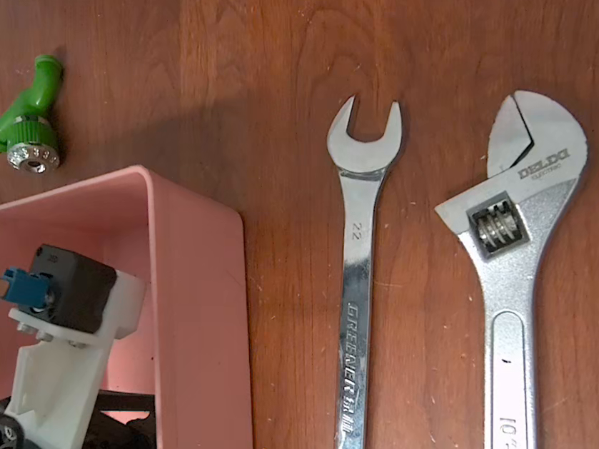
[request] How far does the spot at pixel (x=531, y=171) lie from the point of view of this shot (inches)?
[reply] 8.2 inches
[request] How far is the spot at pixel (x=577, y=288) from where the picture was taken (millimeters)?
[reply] 204 millimeters
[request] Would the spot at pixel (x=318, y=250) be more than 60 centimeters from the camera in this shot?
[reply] Nope
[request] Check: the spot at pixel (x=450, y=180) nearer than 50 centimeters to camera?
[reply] Yep
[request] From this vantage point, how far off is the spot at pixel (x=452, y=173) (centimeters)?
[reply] 23.8 centimeters
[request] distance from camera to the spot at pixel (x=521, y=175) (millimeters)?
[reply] 210 millimeters
